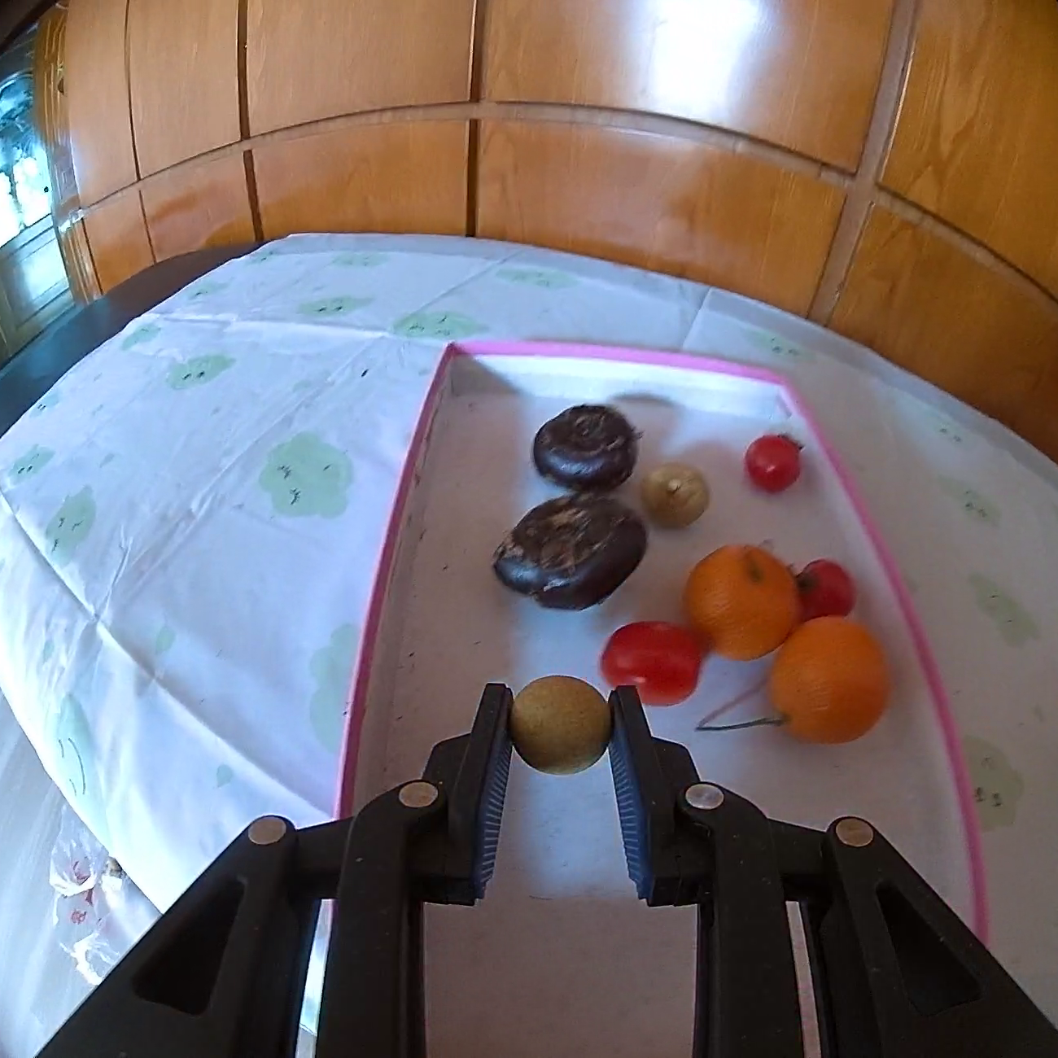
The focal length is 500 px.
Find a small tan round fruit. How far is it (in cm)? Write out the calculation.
Position in the image: (559, 725)
Endpoints: (560, 676), (560, 774)
Apparent size = 774 - 676 = 98 px
True size ~ 2.2 cm
Depth = focal length * true size / apparent size = 500 * 2.2 / 98 = 11.2 cm
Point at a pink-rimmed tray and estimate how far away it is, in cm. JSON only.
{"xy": [805, 522], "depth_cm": 21.6}
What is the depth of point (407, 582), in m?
0.17
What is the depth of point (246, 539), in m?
0.19
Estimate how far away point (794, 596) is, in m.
0.15
